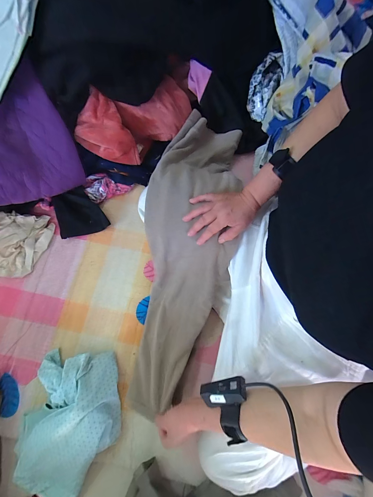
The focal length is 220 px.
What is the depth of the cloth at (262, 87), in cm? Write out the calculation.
Opposite edges: (282, 51), (251, 118)
Actual size ≈ 21.0 cm
Apparent size = √((282 - 251)² + (118 - 51)²) = 74 px
Depth = focal length · actual size / apparent size = 220 · 21.0 / 74 = 62.4 cm
